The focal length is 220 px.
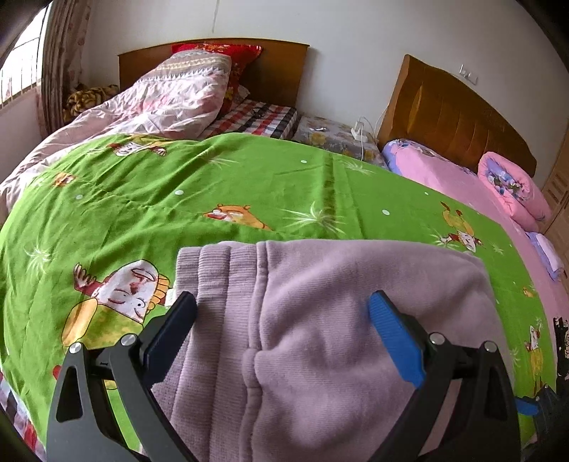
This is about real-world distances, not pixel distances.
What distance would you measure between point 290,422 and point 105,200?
273 millimetres

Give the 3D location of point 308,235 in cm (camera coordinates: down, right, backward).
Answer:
(0.0, 2.5, -22.0)

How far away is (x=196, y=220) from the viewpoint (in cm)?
20.5

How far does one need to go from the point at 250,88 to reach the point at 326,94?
0.482 metres

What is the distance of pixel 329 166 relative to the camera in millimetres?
348

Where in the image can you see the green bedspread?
[249, 178]

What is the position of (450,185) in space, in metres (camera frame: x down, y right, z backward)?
(-0.217, 0.737, -0.743)

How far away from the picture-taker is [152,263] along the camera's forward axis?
0.164 meters

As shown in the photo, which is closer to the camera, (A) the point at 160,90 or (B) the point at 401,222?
(B) the point at 401,222

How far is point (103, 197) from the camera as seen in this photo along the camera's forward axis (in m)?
0.197

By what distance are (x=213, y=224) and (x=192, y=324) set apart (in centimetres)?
12.5

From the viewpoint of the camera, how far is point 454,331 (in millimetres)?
105

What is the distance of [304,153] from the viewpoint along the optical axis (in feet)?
1.208

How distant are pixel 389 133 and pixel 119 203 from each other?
1421 millimetres

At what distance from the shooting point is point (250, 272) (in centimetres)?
11.2

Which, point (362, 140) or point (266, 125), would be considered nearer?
point (266, 125)

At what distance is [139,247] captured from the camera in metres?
0.169

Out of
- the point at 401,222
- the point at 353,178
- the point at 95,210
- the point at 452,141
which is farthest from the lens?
the point at 452,141
